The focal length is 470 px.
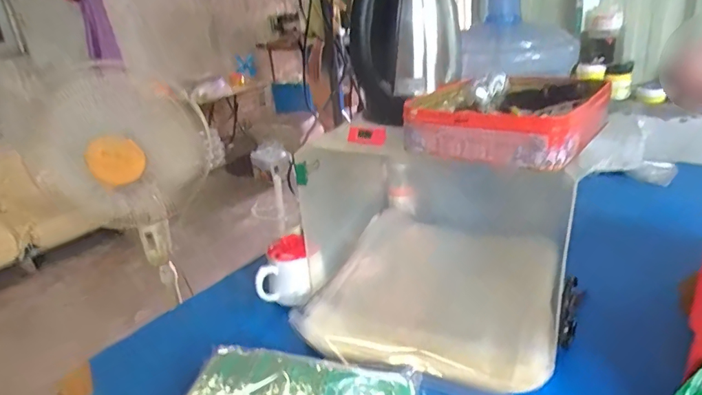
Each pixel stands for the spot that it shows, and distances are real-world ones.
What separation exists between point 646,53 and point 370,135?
3.117ft

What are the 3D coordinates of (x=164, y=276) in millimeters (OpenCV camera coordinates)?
(-611, 259, 1536)

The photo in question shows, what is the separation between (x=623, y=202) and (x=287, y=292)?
724 mm

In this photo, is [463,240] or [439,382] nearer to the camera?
[439,382]

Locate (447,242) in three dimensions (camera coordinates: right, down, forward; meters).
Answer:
(0.183, 0.086, 0.891)

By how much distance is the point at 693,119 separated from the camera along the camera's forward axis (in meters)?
1.089

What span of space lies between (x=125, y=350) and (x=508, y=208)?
2.170 ft

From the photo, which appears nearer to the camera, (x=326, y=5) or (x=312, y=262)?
(x=312, y=262)

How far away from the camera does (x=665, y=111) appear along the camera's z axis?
1.117 metres

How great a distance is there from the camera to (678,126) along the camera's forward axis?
3.601ft

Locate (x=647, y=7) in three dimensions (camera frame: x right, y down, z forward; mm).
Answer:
(730, -469, 1152)

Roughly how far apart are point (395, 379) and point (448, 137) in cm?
29.4

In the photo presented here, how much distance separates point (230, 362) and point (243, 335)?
0.160m

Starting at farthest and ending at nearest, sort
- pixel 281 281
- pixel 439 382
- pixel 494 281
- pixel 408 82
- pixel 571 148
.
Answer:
pixel 494 281 > pixel 281 281 > pixel 408 82 > pixel 439 382 > pixel 571 148

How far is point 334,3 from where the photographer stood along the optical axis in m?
0.878

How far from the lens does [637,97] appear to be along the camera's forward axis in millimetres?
1176

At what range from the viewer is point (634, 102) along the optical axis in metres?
1.135

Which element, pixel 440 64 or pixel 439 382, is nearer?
pixel 439 382

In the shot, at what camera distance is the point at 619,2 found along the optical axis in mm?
1155

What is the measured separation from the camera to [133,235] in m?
2.551

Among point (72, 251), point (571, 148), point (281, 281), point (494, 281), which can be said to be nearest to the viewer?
point (571, 148)

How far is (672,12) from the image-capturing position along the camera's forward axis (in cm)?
113.2

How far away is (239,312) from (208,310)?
5.3 cm
